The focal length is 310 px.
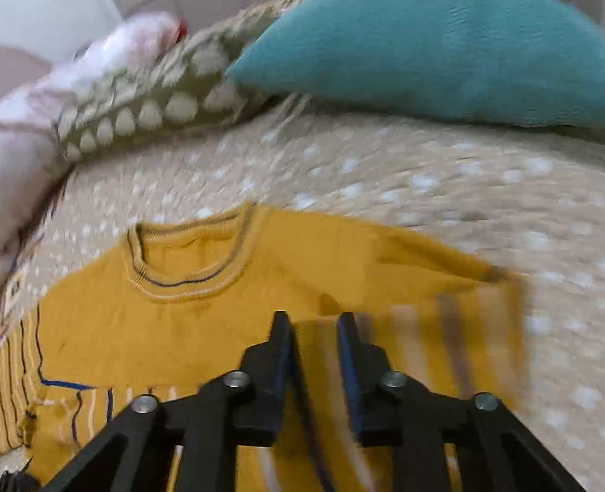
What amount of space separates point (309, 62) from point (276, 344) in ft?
0.724

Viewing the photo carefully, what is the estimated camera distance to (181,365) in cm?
17.4

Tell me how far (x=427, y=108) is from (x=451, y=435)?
246 mm

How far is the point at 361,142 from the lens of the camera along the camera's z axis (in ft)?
0.813

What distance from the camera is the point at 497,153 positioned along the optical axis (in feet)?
0.640

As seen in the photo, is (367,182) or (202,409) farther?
(367,182)

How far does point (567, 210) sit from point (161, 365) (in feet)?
1.010

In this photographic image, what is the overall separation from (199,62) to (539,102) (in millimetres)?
330

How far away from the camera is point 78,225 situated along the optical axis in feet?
1.104

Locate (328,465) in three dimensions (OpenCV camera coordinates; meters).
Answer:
(0.011, 0.101, 0.113)

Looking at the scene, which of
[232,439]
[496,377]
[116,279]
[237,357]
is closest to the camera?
[232,439]

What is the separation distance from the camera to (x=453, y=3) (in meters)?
0.170

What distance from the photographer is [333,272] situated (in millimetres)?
175

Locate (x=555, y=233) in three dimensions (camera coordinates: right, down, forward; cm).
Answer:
(17.7, -0.8, 15.9)

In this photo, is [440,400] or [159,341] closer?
[440,400]

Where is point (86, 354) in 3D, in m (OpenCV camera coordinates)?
(-0.186, 0.093, 0.201)

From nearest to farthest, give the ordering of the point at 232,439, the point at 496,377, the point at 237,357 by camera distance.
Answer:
1. the point at 232,439
2. the point at 496,377
3. the point at 237,357

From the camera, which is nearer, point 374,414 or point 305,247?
point 374,414

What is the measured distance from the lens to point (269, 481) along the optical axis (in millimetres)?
113

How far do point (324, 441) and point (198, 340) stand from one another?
0.342ft

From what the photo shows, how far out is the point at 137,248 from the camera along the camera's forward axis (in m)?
0.254

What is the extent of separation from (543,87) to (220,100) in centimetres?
31.9

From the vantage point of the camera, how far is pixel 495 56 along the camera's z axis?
6.70 inches
